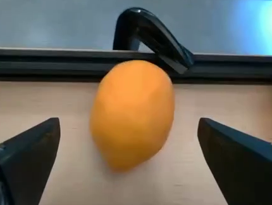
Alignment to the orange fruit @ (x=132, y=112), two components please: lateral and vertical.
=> Right: 0.2 centimeters / up: 0.0 centimeters
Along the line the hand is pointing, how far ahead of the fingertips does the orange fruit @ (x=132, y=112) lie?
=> Around 1.9 centimeters
